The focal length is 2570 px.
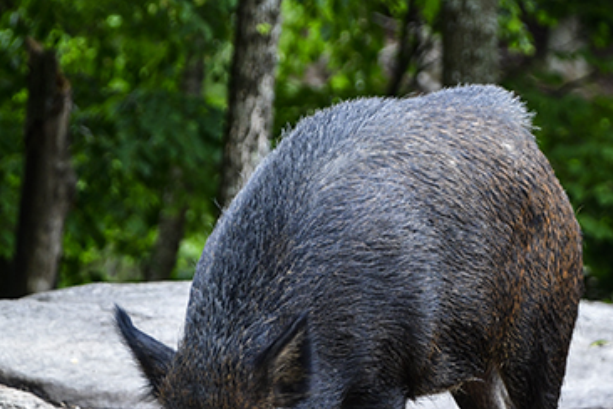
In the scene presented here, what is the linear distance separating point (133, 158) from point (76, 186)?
1.91 ft

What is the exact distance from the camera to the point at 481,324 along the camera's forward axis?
993 cm

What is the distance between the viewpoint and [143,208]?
27.1 m

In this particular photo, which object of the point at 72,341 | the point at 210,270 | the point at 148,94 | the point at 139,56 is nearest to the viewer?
the point at 210,270

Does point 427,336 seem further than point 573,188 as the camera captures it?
No

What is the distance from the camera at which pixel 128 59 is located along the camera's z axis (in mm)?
32057

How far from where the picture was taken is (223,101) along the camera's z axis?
33166mm

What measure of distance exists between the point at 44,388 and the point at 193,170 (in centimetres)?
1022

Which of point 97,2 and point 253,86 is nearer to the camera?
point 253,86

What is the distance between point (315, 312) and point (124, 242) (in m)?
24.5

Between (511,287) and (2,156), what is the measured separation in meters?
15.8

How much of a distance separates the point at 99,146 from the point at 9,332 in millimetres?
8753

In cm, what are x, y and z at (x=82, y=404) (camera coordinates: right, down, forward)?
(-136, 122, 1566)

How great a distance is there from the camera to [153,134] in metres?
23.7

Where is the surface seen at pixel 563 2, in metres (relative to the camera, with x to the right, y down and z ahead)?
(3.18, -2.49, 31.74)

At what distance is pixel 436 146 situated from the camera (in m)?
10.1

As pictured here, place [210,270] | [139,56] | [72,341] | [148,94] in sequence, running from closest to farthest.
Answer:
[210,270], [72,341], [148,94], [139,56]

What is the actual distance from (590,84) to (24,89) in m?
9.52

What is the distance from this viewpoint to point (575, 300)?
11046mm

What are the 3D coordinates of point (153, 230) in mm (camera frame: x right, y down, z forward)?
(-1823, 309, 30567)

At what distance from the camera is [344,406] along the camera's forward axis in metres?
9.28

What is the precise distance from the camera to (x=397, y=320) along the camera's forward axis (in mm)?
9269

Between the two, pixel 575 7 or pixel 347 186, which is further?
pixel 575 7
